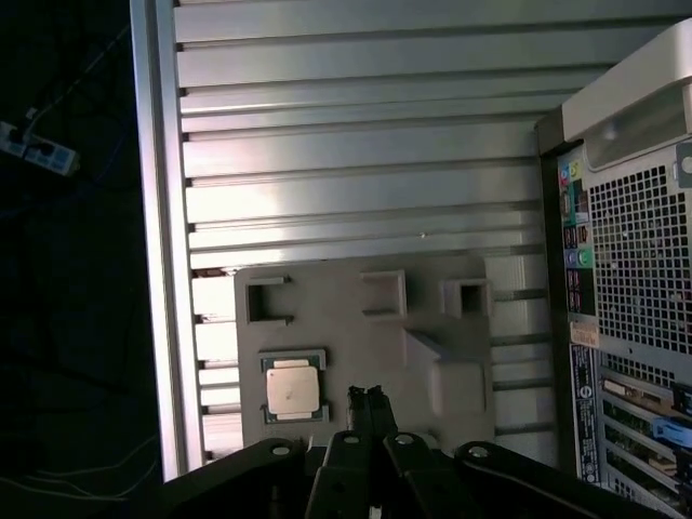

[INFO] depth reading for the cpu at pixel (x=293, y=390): 35.1 centimeters.
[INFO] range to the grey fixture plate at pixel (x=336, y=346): 36.8 centimeters.
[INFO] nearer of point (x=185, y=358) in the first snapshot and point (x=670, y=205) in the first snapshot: Point (x=670, y=205) in the first snapshot.
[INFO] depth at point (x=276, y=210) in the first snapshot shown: 37.3 centimeters.
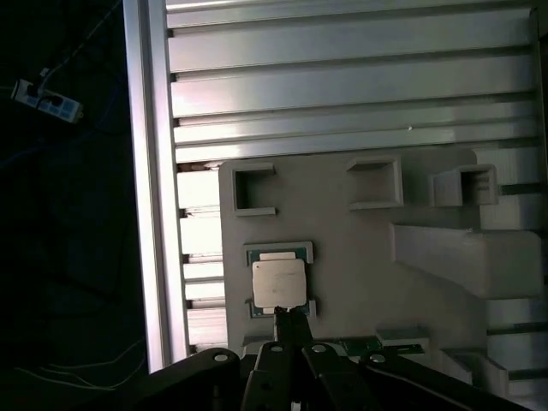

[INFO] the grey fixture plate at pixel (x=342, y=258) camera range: 28.5 centimeters.
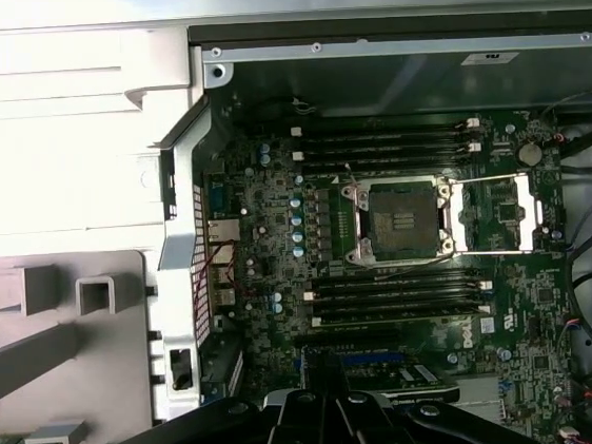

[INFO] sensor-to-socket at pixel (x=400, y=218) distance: 35.5 centimeters.
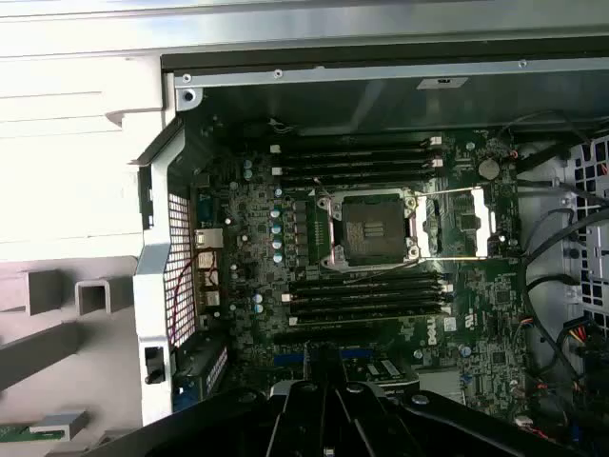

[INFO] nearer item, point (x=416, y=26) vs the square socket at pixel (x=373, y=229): Point (x=416, y=26).
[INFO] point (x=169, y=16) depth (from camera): 19.6 centimeters.
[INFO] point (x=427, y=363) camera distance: 35.8 centimeters.
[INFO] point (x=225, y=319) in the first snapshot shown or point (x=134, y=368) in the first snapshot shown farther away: Point (x=134, y=368) in the first snapshot shown.
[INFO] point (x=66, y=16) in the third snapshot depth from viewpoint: 37.3 centimeters.
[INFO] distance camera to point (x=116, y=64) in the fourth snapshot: 20.4 centimeters.
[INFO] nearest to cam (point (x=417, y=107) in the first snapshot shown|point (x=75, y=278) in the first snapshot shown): Point (x=417, y=107) in the first snapshot shown.
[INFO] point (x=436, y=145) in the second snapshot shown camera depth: 29.1 centimeters.
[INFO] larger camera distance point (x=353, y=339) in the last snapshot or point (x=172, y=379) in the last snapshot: Point (x=353, y=339) in the last snapshot.
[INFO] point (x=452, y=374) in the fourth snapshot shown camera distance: 35.5 centimeters.
